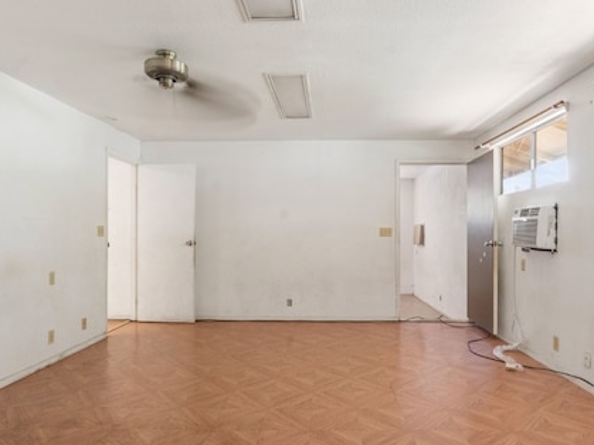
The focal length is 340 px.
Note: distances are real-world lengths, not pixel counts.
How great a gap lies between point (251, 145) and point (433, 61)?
2.82m

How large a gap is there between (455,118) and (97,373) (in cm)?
421

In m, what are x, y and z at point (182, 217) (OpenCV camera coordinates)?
(-1.47, -0.06, 4.60)

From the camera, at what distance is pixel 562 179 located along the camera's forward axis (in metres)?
2.71

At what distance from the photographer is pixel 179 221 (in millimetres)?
4601

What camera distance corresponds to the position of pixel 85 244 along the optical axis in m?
3.68

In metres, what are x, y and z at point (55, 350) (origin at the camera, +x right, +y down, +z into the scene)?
(-2.18, 1.18, 3.28)

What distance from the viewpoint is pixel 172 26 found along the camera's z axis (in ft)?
6.99

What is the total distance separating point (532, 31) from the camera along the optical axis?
6.58 ft

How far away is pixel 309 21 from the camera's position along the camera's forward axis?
2.02 m

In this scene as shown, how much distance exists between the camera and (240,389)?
2.60 meters

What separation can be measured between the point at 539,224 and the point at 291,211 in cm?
286

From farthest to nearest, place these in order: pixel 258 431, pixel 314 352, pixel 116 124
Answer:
pixel 116 124 > pixel 314 352 > pixel 258 431

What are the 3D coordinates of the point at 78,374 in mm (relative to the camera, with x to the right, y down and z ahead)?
(-1801, 1275, 2975)

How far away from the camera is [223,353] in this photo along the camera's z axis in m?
3.41

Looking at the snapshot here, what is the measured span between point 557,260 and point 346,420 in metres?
2.16

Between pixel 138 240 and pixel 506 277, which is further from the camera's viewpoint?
pixel 138 240

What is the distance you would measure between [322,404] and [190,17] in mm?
2559

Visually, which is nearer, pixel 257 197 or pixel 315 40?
pixel 315 40

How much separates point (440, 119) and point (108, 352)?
4209 millimetres

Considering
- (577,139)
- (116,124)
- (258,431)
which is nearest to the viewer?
(258,431)

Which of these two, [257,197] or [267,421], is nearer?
[267,421]

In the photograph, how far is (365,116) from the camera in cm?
363
